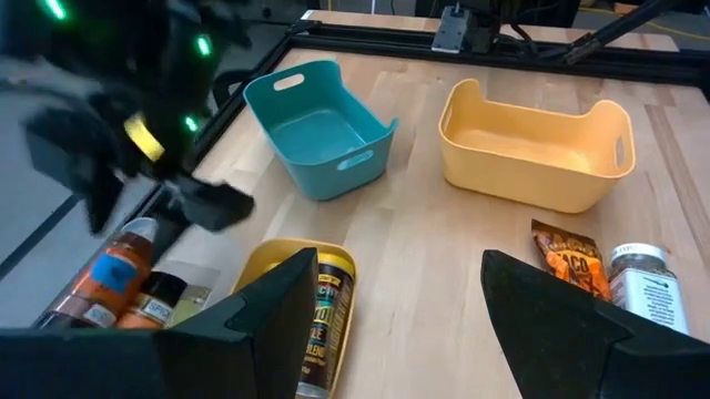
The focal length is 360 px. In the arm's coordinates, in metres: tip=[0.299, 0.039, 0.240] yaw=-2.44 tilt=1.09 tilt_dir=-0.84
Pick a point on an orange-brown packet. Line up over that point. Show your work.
Orange-brown packet: pixel (568, 248)
Going straight down, the gripper lands: below the picture
Offset right in the picture ~ 0.199 m
Offset up in the picture ~ 0.161 m
Picture right, in the arm's axes = (cos(yaw), sin(yaw)) = (cos(-2.44), sin(-2.44)) = (-0.764, -0.645)
Picture up, in the arm's axes = (-sin(yaw), cos(yaw)) = (0.645, -0.764)
Move = offset right * picture right + offset up * picture up = 0.199 * (-0.764, -0.645) + 0.161 * (0.645, -0.764) = (-0.048, -0.251) m
Goal = tip + move = (0.299, 0.039) + (-0.048, -0.251) = (0.251, -0.212) m
Distance to move = sqrt((-0.048)**2 + (-0.251)**2) = 0.256 m
Lined up before moving (within 0.02 m)? 0.256 >= 0.02, so no
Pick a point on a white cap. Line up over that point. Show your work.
White cap: pixel (637, 248)
Going straight down, the gripper lands: below the picture
Offset right in the picture ~ 0.247 m
Offset up in the picture ~ 0.141 m
Picture right, in the arm's axes = (cos(yaw), sin(yaw)) = (cos(-2.44), sin(-2.44)) = (-0.764, -0.645)
Picture up, in the arm's axes = (-sin(yaw), cos(yaw)) = (0.645, -0.764)
Move = offset right * picture right + offset up * picture up = 0.247 * (-0.764, -0.645) + 0.141 * (0.645, -0.764) = (-0.098, -0.267) m
Goal = tip + move = (0.299, 0.039) + (-0.098, -0.267) = (0.201, -0.228) m
Distance to move = sqrt((-0.098)**2 + (-0.267)**2) = 0.284 m
Lined up before moving (within 0.02 m)? 0.284 >= 0.02, so no
